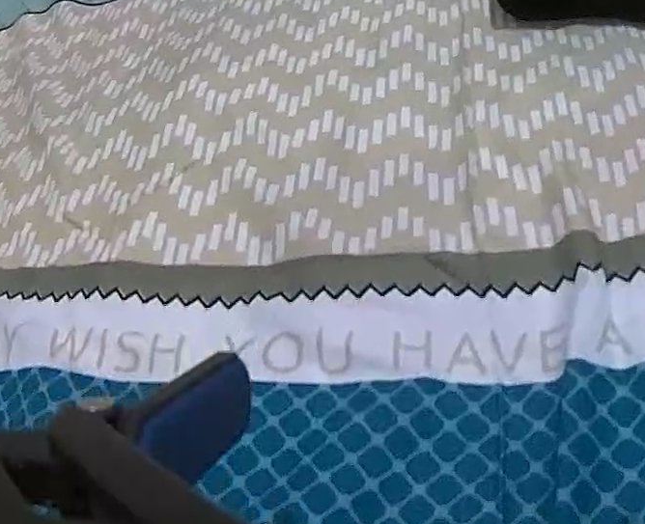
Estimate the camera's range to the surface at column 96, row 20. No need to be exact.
21 in

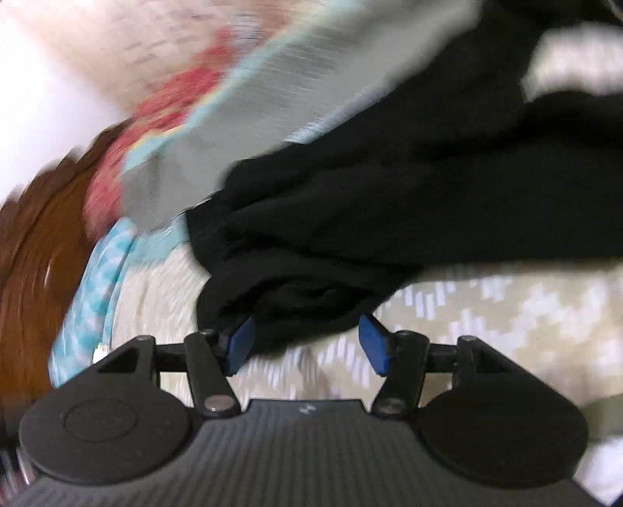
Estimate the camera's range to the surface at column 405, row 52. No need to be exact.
13 in

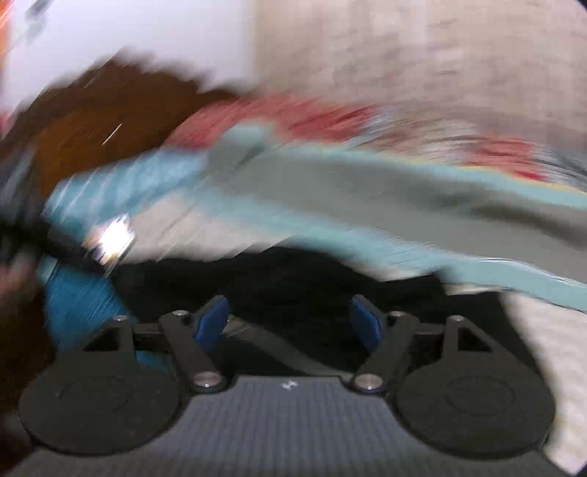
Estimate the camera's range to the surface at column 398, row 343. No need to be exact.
3 in

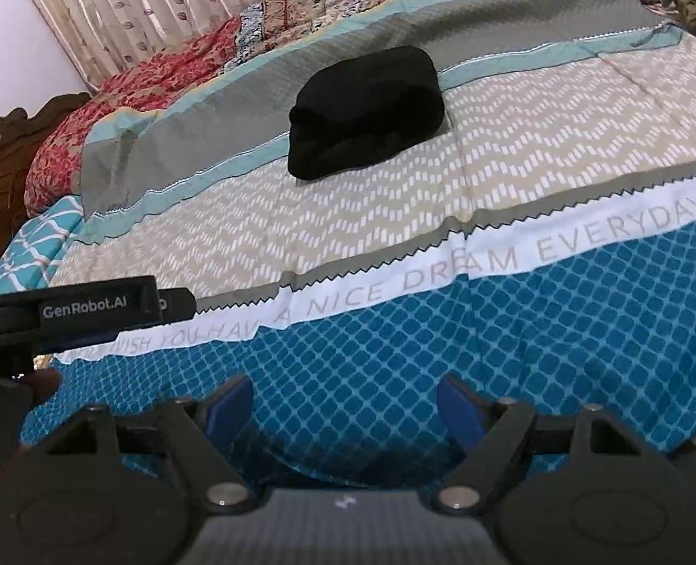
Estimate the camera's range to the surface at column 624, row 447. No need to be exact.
3 in

